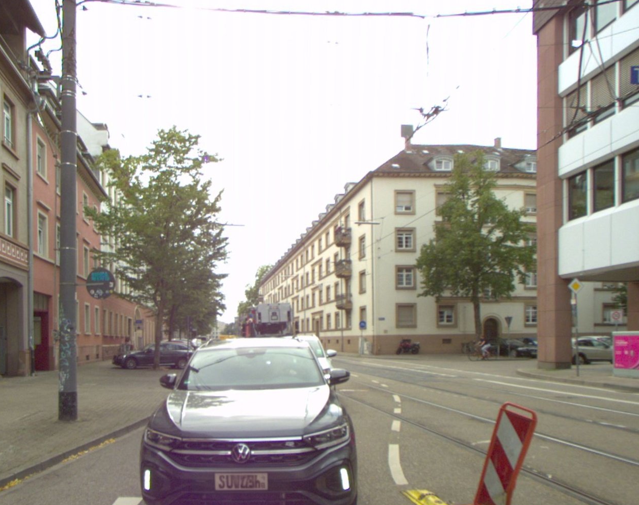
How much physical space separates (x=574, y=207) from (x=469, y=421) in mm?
16147

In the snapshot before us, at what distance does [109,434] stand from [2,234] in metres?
11.3

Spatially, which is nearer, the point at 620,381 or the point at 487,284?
the point at 620,381

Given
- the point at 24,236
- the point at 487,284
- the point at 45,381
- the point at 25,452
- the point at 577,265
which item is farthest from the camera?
the point at 487,284

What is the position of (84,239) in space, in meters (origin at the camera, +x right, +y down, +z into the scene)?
(-13.70, -0.89, 25.52)

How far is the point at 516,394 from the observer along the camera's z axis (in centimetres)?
1379

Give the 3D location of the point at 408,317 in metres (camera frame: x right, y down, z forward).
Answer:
(7.07, 5.71, 40.96)

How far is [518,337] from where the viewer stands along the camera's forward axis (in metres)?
42.7

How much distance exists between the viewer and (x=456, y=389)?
48.4 ft

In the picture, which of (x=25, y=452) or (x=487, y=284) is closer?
(x=25, y=452)

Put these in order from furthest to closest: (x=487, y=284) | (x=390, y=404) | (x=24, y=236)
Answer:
(x=487, y=284) > (x=24, y=236) > (x=390, y=404)

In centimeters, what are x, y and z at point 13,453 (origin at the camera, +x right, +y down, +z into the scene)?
(-432, 278, 549)

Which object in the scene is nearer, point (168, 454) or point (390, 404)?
point (168, 454)

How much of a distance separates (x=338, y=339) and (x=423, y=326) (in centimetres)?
1242

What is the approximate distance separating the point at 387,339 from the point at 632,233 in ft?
75.9

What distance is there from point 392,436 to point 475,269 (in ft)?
95.5

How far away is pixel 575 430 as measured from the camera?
27.8 feet

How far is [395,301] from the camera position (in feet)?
133

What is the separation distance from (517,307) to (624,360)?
2667 cm

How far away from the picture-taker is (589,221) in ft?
68.1

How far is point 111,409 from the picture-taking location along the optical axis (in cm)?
944

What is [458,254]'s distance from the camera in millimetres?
35941

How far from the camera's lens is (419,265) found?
37515mm
